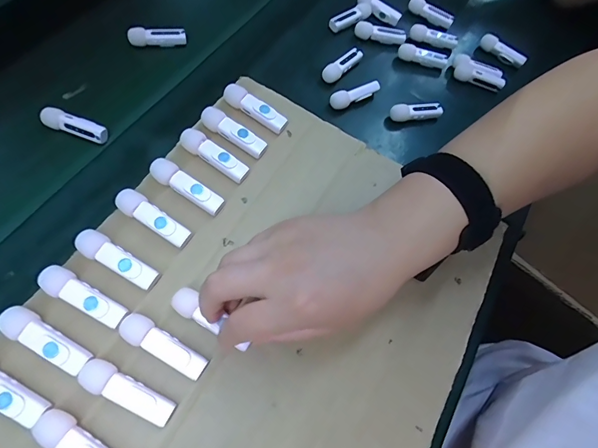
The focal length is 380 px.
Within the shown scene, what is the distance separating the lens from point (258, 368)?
0.896ft

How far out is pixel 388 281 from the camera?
0.241 meters

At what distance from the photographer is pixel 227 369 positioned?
27.0cm

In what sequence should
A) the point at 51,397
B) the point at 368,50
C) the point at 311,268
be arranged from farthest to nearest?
the point at 368,50, the point at 51,397, the point at 311,268

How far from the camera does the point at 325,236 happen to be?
238 mm

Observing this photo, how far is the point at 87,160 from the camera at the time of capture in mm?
379

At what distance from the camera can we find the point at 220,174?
12.93 inches

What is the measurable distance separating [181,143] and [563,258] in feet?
2.350

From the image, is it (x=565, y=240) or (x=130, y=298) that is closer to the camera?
(x=130, y=298)

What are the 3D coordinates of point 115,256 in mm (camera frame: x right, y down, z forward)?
(-134, 24, 275)

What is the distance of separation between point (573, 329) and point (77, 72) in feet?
2.343

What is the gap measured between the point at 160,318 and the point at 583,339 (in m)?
0.567

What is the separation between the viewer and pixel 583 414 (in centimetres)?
20.6

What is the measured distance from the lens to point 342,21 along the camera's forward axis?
0.487 m

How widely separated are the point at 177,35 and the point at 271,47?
11.2cm

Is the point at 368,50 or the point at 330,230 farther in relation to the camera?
the point at 368,50

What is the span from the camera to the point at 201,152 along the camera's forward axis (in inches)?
12.69

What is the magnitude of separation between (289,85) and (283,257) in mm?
288

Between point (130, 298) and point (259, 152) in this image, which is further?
point (259, 152)

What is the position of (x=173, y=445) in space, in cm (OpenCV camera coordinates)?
(-8.2, 14.5, 24.7)

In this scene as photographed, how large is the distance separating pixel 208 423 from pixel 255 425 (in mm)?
32

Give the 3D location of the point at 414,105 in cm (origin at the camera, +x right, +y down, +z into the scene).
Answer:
(13.5, -13.8, 44.2)

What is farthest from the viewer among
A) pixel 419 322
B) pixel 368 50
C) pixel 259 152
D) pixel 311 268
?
pixel 368 50
